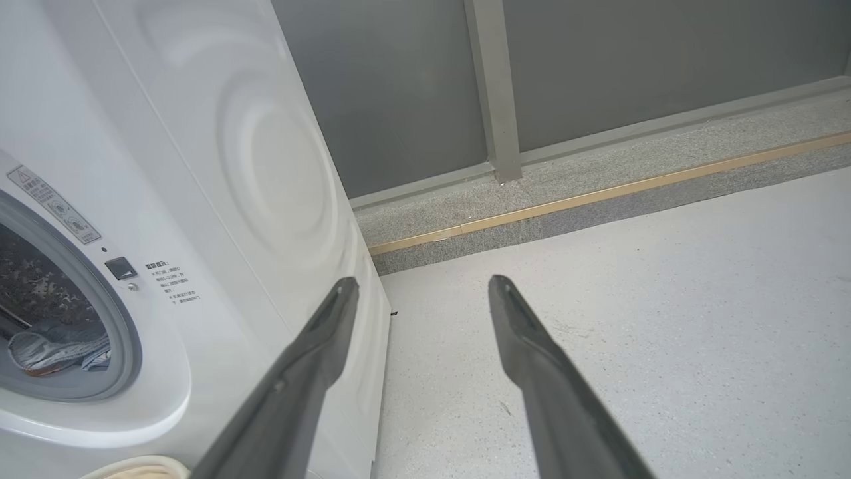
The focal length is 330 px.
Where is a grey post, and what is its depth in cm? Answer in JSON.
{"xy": [500, 100], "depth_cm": 98.5}
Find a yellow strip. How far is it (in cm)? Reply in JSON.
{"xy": [642, 187], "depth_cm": 94.4}
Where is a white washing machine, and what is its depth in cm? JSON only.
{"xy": [169, 180], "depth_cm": 27.7}
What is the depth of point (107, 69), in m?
0.235
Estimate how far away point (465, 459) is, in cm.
53.1
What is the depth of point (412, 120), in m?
1.092
